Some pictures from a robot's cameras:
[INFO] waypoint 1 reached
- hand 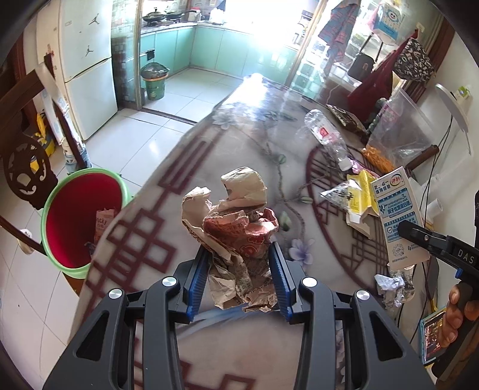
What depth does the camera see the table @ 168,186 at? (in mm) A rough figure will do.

260 mm

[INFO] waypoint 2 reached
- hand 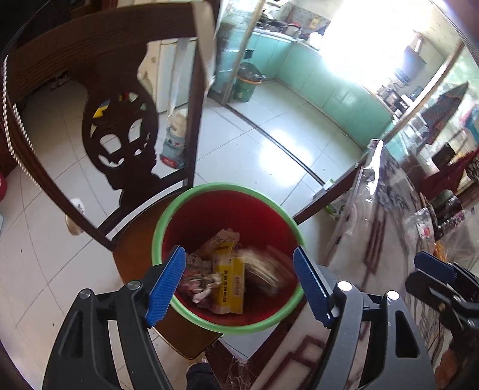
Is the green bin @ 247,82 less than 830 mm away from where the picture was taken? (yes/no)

no

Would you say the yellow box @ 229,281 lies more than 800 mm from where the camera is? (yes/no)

no

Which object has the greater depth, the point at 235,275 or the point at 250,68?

the point at 250,68

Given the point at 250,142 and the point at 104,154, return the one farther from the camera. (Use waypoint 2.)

the point at 250,142

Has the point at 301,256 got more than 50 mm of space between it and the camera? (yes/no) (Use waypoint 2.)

yes

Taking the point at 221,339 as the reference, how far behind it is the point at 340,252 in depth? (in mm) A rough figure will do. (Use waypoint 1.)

100 mm

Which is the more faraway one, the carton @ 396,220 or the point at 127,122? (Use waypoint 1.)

the point at 127,122

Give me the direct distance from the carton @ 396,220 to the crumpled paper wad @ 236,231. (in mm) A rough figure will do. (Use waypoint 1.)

184 mm

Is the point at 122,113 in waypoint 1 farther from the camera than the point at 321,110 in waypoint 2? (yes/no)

no

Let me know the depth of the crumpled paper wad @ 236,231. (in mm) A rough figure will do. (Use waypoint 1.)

94 mm

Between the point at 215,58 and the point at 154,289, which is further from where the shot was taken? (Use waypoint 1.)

the point at 215,58

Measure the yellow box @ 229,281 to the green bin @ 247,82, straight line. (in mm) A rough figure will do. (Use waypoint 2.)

1752 mm

